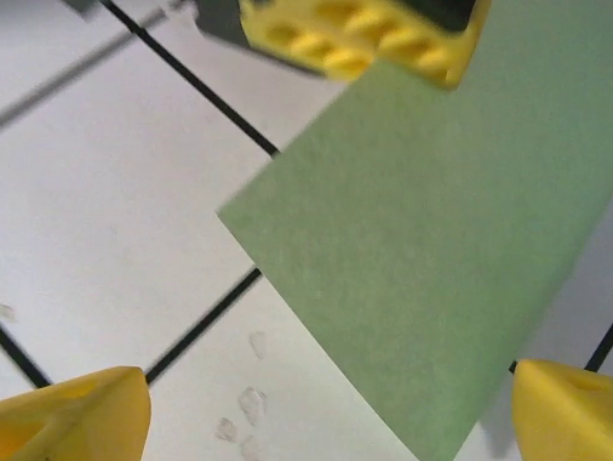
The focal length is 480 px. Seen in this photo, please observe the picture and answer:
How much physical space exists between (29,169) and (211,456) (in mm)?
109

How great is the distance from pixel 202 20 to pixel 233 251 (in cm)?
7.4

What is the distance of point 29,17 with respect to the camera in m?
0.180

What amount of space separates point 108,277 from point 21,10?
113 mm

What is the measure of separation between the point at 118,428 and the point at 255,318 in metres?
0.068

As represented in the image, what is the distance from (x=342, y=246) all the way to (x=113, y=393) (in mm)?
54

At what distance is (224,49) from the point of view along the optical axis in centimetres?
18.2

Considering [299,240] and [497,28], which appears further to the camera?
[497,28]

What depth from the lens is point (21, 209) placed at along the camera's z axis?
15.5cm

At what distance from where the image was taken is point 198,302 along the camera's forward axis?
0.150 meters

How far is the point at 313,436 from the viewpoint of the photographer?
14.0 centimetres

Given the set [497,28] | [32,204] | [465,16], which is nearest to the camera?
[465,16]

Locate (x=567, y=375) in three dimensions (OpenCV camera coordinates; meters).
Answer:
(0.044, 0.025, 0.081)

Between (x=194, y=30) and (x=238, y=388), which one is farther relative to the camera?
(x=194, y=30)

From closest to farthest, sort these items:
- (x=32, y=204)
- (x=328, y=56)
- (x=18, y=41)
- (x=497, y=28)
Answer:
(x=328, y=56)
(x=497, y=28)
(x=32, y=204)
(x=18, y=41)

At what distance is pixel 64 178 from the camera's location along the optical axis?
160 mm

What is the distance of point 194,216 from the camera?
0.159 m

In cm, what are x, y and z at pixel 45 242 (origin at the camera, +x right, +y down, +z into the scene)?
(-8.2, 0.4, 15.2)

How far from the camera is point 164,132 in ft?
0.552

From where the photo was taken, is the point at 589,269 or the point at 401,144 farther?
the point at 589,269

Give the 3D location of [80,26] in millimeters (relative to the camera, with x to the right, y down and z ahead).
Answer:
(-86, -78, 181)

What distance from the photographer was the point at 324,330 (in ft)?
0.352
